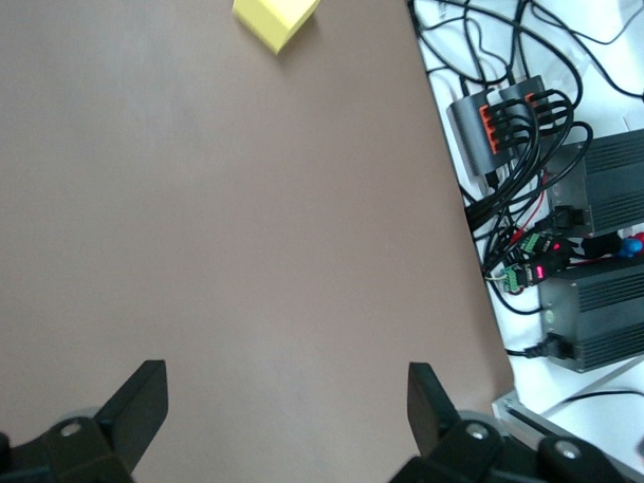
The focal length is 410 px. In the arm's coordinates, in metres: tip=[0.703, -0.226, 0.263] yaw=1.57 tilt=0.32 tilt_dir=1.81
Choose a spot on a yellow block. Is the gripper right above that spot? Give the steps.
Yellow block: at (281, 7)
Where the gripper would land: (224, 292)
Gap right in the image: about 0.050 m
Gap up in the image: about 0.264 m
Image right, in the arm's axes = (cos(yaw), sin(yaw)) = (cos(1.57), sin(1.57)) = (0.001, 1.000)
Image up, in the arm's axes = (-sin(yaw), cos(yaw)) = (-1.000, 0.001)
Move = gap right * image right + gap up * image up = 0.050 * (0.001, 1.000) + 0.264 * (-1.000, 0.001) = (-0.264, 0.050) m
New position = tip + move = (0.703, -0.226) + (-0.264, 0.050) = (0.439, -0.176) m
Length of the move = sqrt((-0.264)^2 + 0.050^2) = 0.269 m
Lined up (within 0.02 m)? 0.269 >= 0.02, so no
